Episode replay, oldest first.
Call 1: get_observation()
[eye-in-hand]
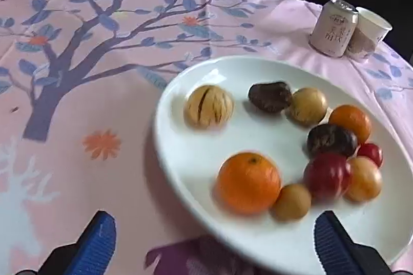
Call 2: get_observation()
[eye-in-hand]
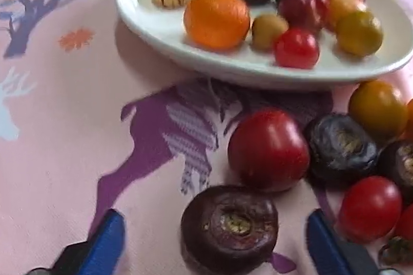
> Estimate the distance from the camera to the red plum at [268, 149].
13.3 cm.
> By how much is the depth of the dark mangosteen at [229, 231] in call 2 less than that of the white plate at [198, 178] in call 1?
12.2 cm.
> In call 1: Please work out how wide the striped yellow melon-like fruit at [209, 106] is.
4.3 cm.
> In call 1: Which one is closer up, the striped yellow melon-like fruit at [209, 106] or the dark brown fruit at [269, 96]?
The striped yellow melon-like fruit.
